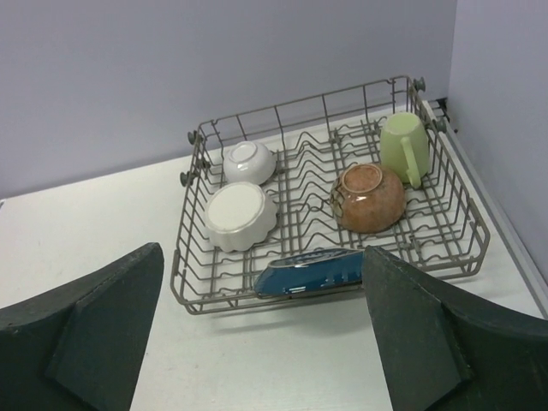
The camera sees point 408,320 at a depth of 4.0 in.
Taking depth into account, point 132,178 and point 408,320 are 35.1 in apart.
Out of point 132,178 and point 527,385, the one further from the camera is point 132,178.
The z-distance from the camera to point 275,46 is 28.1 in.
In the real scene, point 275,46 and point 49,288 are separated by 25.9 in, point to point.
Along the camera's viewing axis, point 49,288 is 29.0 in out.
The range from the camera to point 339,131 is 31.7 in.
